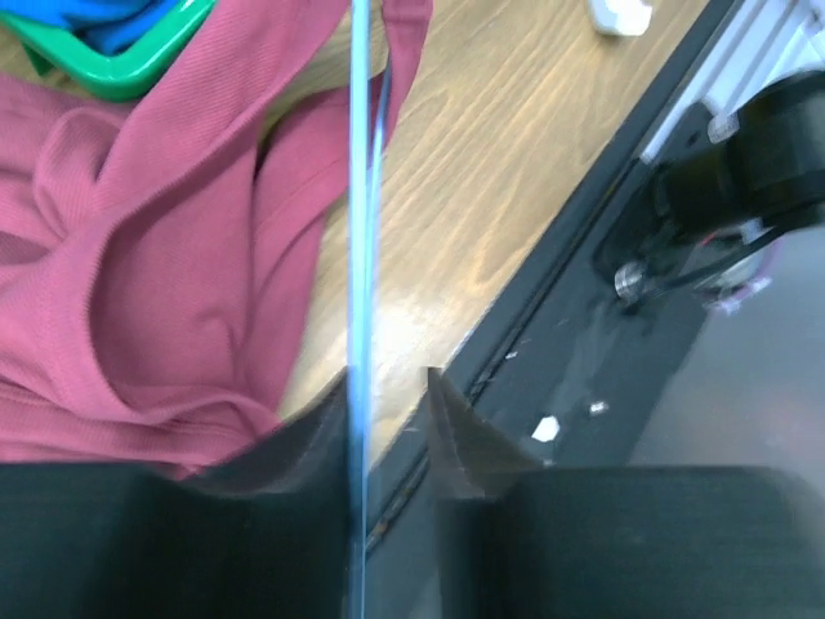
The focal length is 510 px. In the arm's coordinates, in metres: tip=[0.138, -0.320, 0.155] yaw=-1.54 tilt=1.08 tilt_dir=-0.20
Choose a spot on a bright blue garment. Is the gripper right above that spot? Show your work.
Bright blue garment: pixel (110, 25)
Going straight down, the gripper lands at: (302, 388)
Offset right in the picture ≈ -0.098 m
Offset up in the picture ≈ 0.150 m
Picture right, in the arm's axes = (cos(yaw), sin(yaw)) = (cos(-1.54), sin(-1.54)) = (0.031, -1.000)
Picture up, in the arm's axes = (-sin(yaw), cos(yaw)) = (1.000, 0.031)
Move = offset right × picture right + offset up × picture up = -0.098 × (0.031, -1.000) + 0.150 × (1.000, 0.031) = (0.147, 0.103) m
Goal = tip + move = (0.138, -0.320) + (0.147, 0.103) = (0.285, -0.217) m
Distance to move = √(0.147² + 0.103²) = 0.179 m
Lined up (within 0.02 m)? 0.179 ≥ 0.02, so no
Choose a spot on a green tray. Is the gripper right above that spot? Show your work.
Green tray: pixel (124, 76)
Going straight down, the gripper lands at: (302, 388)
Offset right in the picture ≈ -0.090 m
Offset up in the picture ≈ 0.122 m
Picture right, in the arm's axes = (cos(yaw), sin(yaw)) = (cos(-1.54), sin(-1.54)) = (0.031, -1.000)
Picture up, in the arm's axes = (-sin(yaw), cos(yaw)) = (1.000, 0.031)
Move = offset right × picture right + offset up × picture up = -0.090 × (0.031, -1.000) + 0.122 × (1.000, 0.031) = (0.119, 0.094) m
Goal = tip + move = (0.138, -0.320) + (0.119, 0.094) = (0.257, -0.226) m
Distance to move = √(0.119² + 0.094²) = 0.152 m
Lined up (within 0.02 m)? 0.152 ≥ 0.02, so no
